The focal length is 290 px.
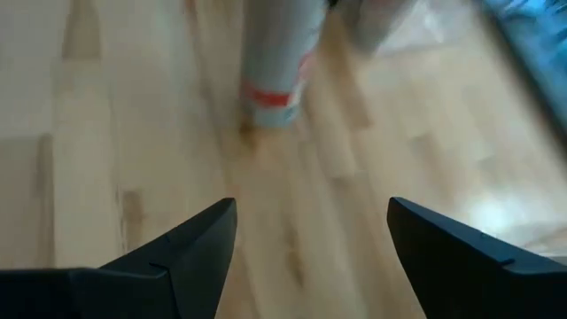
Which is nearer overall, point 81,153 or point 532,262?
point 532,262

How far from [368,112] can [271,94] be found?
145mm

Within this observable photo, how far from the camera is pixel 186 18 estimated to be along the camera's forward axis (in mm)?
309

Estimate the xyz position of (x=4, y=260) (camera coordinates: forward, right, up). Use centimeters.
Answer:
(19.0, -18.9, -6.8)

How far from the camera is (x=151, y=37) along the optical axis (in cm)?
28.7

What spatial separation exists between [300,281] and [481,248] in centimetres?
20.1

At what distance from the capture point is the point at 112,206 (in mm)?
221

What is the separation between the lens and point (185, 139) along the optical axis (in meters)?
0.260

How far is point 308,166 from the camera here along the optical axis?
0.289 meters

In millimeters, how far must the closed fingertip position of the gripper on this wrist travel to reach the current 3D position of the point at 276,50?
141

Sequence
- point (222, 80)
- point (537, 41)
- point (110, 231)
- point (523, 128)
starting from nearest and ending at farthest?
1. point (110, 231)
2. point (222, 80)
3. point (523, 128)
4. point (537, 41)

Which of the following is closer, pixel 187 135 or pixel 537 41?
pixel 187 135

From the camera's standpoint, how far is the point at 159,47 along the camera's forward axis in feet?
0.939

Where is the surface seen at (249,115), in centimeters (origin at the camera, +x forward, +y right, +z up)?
(28.2, -3.9, 4.3)

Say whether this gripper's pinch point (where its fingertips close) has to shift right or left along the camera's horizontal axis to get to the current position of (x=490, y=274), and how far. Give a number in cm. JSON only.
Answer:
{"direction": "right", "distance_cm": 3.1}

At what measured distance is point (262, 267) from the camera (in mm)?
240

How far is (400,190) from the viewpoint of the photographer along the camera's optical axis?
314 millimetres

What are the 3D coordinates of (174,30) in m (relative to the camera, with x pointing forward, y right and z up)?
(0.299, -0.120, 0.135)

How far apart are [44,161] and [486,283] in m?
0.280

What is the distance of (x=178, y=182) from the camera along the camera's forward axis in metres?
0.244

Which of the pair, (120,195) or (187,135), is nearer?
(120,195)

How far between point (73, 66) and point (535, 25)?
2.282 ft

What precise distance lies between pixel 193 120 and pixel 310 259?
6.55 inches

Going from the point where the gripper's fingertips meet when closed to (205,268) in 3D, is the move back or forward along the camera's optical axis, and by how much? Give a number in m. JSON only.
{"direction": "back", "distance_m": 0.033}

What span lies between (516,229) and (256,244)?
32.2 centimetres

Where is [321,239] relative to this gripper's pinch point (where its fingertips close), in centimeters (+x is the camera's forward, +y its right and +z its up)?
(15.6, 1.9, -5.5)

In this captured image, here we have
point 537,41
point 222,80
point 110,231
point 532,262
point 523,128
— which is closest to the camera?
point 532,262
